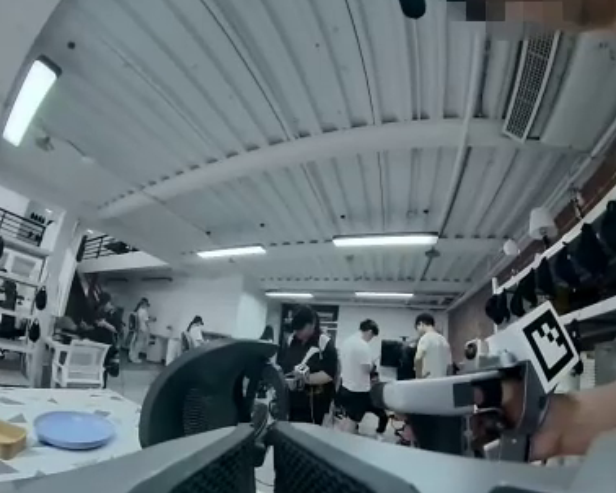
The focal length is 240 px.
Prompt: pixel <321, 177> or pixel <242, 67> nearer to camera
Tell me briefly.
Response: The nearer one is pixel <242, 67>.

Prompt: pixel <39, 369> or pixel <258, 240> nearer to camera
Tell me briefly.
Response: The nearer one is pixel <39, 369>.

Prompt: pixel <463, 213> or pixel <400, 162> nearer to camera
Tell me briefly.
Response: The nearer one is pixel <400, 162>.

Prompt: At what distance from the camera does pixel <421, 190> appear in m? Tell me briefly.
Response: Depth: 2.68 metres.

